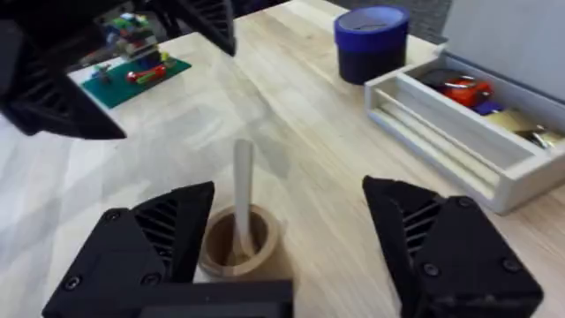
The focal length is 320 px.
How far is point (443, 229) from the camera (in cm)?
12.7
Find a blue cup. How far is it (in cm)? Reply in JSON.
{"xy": [371, 43], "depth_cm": 39.6}
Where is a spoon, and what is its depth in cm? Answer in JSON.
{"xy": [242, 199], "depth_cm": 22.7}
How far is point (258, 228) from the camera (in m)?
0.238
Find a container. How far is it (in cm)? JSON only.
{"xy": [236, 240], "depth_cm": 23.9}
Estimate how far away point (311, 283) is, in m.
0.242
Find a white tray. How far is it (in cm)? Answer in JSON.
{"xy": [459, 124], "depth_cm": 30.3}
